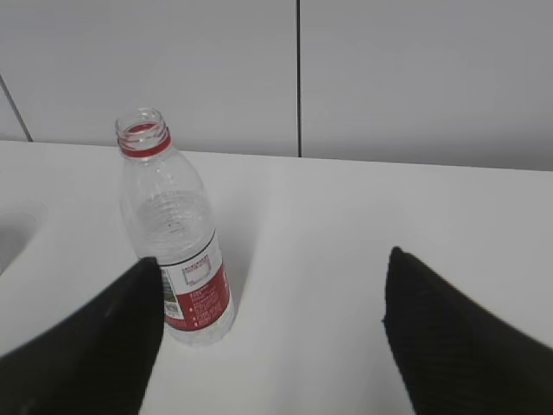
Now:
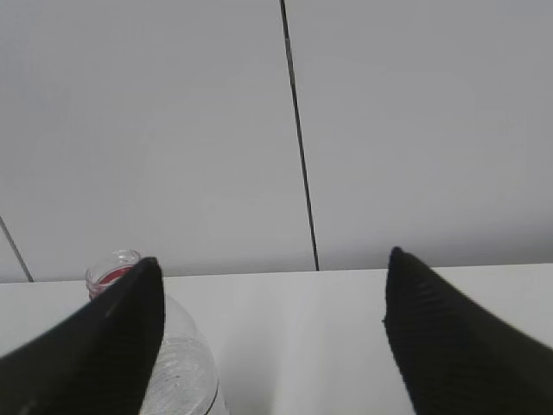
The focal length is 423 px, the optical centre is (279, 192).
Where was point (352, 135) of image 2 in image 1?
[349, 31]
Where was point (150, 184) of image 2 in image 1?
[149, 59]
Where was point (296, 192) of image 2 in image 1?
[289, 83]
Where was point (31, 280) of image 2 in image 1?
[31, 140]
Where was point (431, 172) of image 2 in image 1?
[417, 77]
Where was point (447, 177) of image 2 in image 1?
[430, 83]
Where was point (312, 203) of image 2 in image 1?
[302, 95]
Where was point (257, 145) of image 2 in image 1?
[256, 31]
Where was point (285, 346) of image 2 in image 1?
[265, 217]
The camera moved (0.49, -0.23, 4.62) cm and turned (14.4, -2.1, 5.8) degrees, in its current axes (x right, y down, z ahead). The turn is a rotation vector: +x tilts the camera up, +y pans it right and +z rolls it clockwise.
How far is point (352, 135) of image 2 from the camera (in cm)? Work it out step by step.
Match in image 1: (349, 31)
Lens distortion: small
Without the rotation = (349, 31) rotated by (-14.4, 2.1, -5.8) degrees = (350, 137)
Disparity in x = 350 − 352 = -2 px, too small to triangulate
Depth ≈ 46.5 cm
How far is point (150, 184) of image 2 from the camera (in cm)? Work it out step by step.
Match in image 1: (149, 59)
Lens distortion: small
Without the rotation = (149, 59) rotated by (-14.4, 2.1, -5.8) degrees = (164, 182)
Disparity in x = 164 − 150 = 14 px
Pixels from centre = 164 − 279 = -115 px
Depth = (focal length × move right − pixels from centre × move ahead) ÷ disparity = (423 × 0.49 − (-115) × 4.62) ÷ 14 = (207.27 − (-531.3)) ÷ 14 = 738.57 ÷ 14 = 52.8 cm
